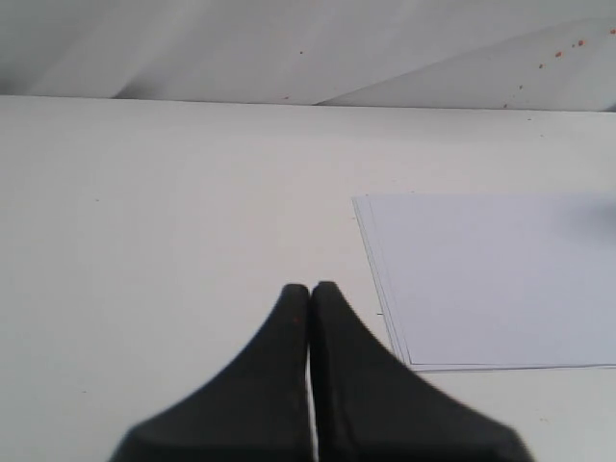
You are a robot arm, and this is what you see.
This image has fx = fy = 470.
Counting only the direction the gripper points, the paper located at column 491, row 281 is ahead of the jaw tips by 25.2 cm.
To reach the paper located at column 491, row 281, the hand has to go right.
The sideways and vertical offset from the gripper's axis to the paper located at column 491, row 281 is 15.3 cm to the right and 12.4 cm down.
